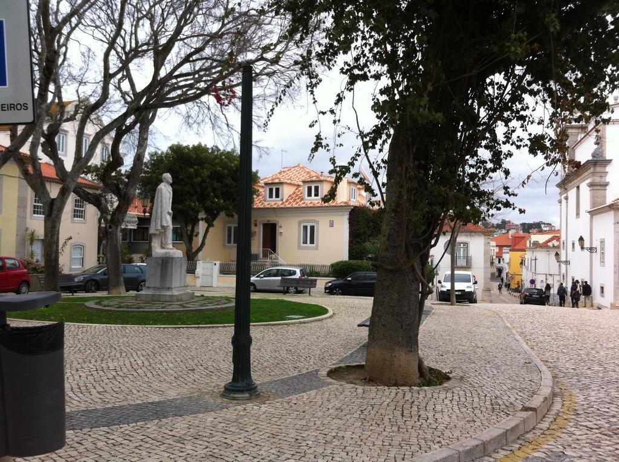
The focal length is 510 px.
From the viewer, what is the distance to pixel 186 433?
4691 mm

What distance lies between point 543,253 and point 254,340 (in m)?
53.9

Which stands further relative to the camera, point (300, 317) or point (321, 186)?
point (321, 186)

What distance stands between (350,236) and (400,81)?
99.1ft

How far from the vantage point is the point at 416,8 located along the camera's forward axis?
6.55m

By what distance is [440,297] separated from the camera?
91.5 ft

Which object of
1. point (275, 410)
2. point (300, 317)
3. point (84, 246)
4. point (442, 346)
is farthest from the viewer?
point (84, 246)

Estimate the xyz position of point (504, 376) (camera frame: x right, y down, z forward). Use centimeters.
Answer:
(282, 211, 741)

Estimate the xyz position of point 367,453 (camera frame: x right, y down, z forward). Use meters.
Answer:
(0.49, 1.88, 4.34)

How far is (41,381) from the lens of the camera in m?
3.53

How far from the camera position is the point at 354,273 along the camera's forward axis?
1040 inches

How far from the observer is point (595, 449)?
4.84m

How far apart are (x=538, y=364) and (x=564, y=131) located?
385cm

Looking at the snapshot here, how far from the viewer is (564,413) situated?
19.7ft

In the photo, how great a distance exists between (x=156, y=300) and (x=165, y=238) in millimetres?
1906

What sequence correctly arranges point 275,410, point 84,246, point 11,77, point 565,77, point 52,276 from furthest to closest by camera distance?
point 84,246 > point 52,276 > point 565,77 > point 275,410 > point 11,77

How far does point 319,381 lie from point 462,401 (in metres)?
1.88

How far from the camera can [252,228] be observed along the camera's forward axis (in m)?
40.6

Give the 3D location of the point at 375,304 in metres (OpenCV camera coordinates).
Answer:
(0.91, 1.01, 7.06)

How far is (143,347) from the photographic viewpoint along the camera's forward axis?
8906 millimetres

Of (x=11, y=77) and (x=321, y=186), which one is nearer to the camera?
(x=11, y=77)

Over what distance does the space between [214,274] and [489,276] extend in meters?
23.4

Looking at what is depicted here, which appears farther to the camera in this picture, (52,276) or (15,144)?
(52,276)
